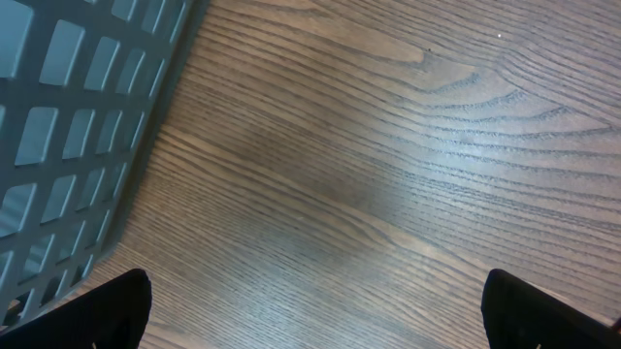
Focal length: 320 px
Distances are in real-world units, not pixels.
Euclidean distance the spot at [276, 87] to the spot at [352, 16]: 0.074 metres.
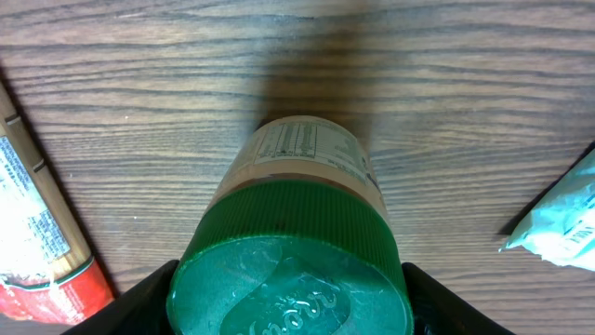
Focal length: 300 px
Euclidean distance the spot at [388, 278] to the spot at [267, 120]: 0.104 metres.
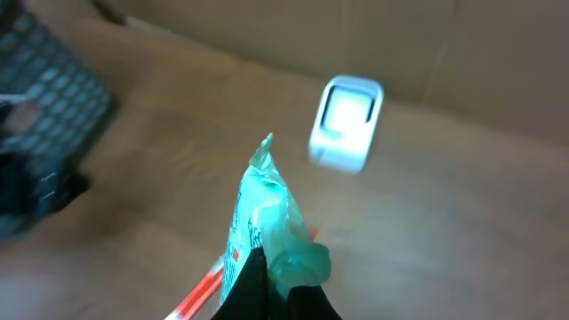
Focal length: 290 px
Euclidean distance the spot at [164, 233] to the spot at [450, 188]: 0.473 metres.
